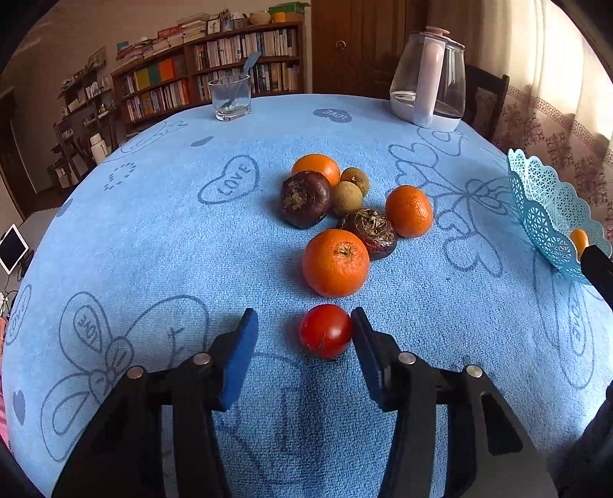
<question>Which would the camera see as farther away: point (383, 373) or point (345, 228)?
1) point (383, 373) 2) point (345, 228)</question>
<answer>2</answer>
<question>Which would the camera see as farther away: point (226, 320) or point (202, 354)?
1) point (202, 354) 2) point (226, 320)</question>
<answer>2</answer>
<question>For this image, determine the depth of point (282, 416).
1) 193 millimetres 2) 95 millimetres</question>
<answer>2</answer>
<question>Point (281, 396) — depth?
1) 67 millimetres 2) 102 millimetres 3) 43 millimetres 4) 157 millimetres</question>
<answer>2</answer>
<question>How far back from the lens is point (435, 358)?
1) 162 millimetres 2) 111 millimetres</question>
<answer>2</answer>
<question>What is the Euclidean distance between point (282, 416) and point (281, 396)?</question>
<answer>11 millimetres</answer>
